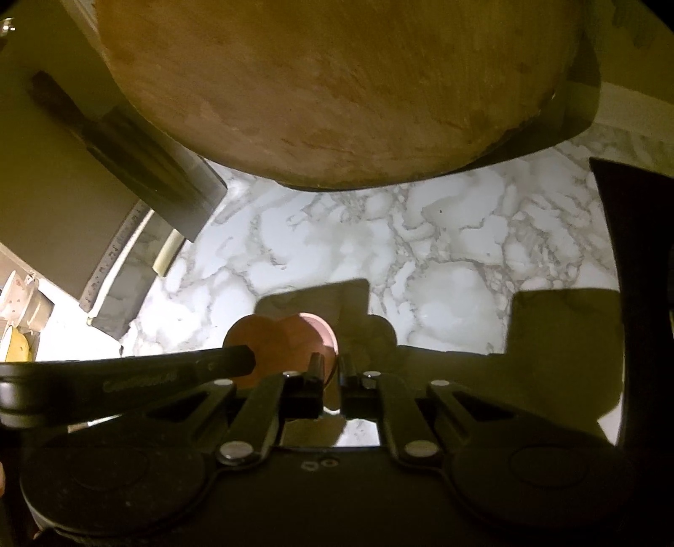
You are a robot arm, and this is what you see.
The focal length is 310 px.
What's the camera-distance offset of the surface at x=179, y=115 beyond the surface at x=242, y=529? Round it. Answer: Close to 18 cm.
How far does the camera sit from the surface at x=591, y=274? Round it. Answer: Roughly 18 cm.
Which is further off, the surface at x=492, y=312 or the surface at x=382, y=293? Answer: That would be the surface at x=382, y=293.
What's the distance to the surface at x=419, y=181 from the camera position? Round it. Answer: Around 29 cm.
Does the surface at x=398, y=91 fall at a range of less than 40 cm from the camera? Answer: Yep.
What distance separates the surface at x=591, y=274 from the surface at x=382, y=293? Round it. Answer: It's about 17 cm.
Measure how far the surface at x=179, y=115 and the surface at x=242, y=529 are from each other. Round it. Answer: Approximately 29 cm.
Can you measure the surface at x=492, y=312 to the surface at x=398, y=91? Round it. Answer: Looks like 18 cm.
